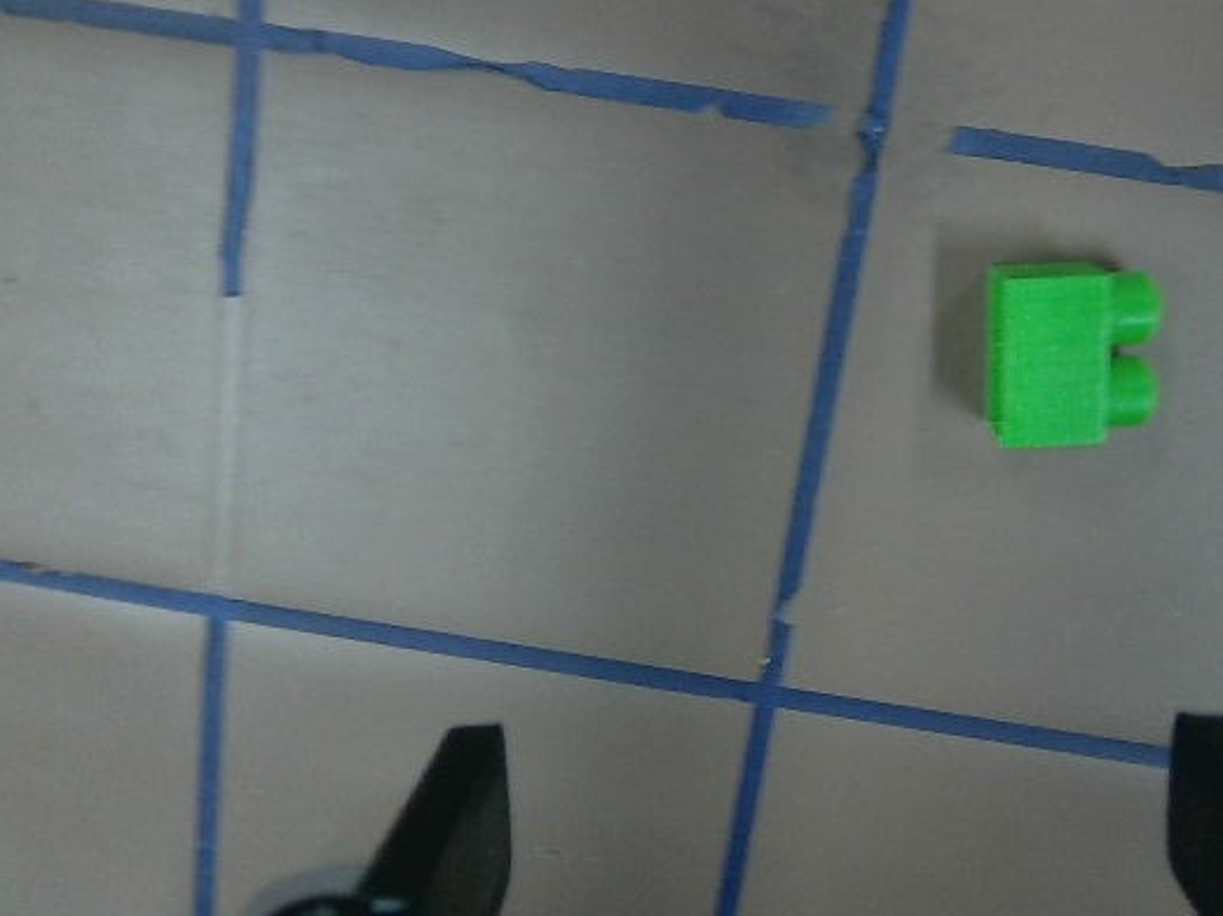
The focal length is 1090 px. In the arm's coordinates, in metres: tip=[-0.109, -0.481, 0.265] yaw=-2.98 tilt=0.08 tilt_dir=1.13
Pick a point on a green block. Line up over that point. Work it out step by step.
Green block: pixel (1062, 387)
Going straight down, the gripper lands at: (816, 376)
Error right in the image ≈ 0.087 m
Error up in the image ≈ 0.001 m
Image right, in the arm's axes = (cos(yaw), sin(yaw)) = (cos(-2.98), sin(-2.98)) = (-0.987, -0.161)
Image up, in the arm's axes = (-sin(yaw), cos(yaw)) = (0.161, -0.987)
Move = error right × image right + error up × image up = 0.087 × (-0.987, -0.161) + 0.001 × (0.161, -0.987) = (-0.086, -0.015) m
Target = tip + move = (-0.109, -0.481) + (-0.086, -0.015) = (-0.195, -0.496) m
Length of the move = √((-0.086)² + (-0.015)²) = 0.087 m
Lined up already (within 0.02 m)? 0.087 ≥ 0.02, so no
